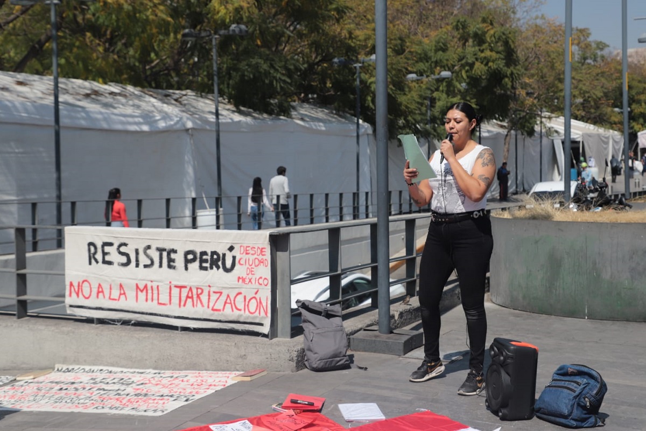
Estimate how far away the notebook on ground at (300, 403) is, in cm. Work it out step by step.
Edges: (283, 401), (323, 404)
Actual size ≈ 25.6 cm
Size in pixels = √((323 - 283)² + (404 - 401)²) = 40 px
Focal length ≈ 780 px
Depth = focal length × actual size / size in pixels = 780 × 25.6 / 40 = 499.2 cm
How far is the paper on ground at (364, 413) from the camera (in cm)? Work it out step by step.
Edges: (340, 413), (382, 412)
Actual size ≈ 26.0 cm
Size in pixels = √((382 - 340)² + (413 - 412)²) = 42 px
Depth = focal length × actual size / size in pixels = 780 × 26.0 / 42 = 482.9 cm
